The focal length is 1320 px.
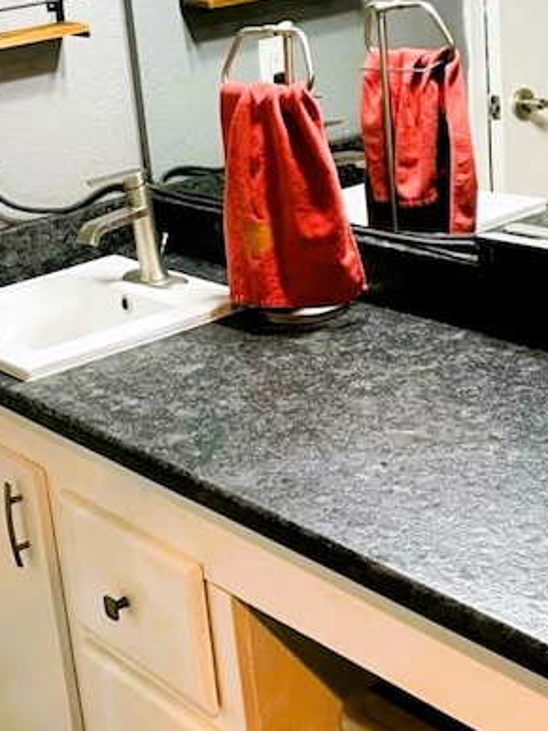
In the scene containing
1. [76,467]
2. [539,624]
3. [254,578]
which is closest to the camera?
[539,624]

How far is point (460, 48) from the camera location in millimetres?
1764

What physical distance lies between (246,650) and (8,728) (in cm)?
75

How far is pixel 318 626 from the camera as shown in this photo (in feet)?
4.52

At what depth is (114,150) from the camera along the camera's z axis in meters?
2.29

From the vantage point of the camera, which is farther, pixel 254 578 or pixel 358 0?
pixel 358 0

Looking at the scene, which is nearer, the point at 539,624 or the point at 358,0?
the point at 539,624

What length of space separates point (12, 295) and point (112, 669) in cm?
69

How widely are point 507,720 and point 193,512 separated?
0.45 m

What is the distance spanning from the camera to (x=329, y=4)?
202 cm

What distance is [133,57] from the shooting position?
2.25 metres

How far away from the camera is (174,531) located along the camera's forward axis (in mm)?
1548

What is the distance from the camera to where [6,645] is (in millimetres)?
2011

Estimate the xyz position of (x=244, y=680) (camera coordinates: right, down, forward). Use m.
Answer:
(-0.03, 0.36, 1.52)

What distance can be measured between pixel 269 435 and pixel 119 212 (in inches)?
25.6

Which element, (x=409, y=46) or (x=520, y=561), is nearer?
(x=520, y=561)

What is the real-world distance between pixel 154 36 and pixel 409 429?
1.02 m

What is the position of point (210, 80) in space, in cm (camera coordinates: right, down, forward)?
(-11, -49, 224)

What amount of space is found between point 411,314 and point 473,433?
441 mm

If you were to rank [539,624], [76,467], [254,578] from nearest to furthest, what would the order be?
[539,624]
[254,578]
[76,467]

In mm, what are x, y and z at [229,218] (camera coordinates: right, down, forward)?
(-63, -208, 1859)

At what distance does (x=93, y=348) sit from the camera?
1.83 meters

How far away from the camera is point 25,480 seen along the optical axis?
5.93 feet
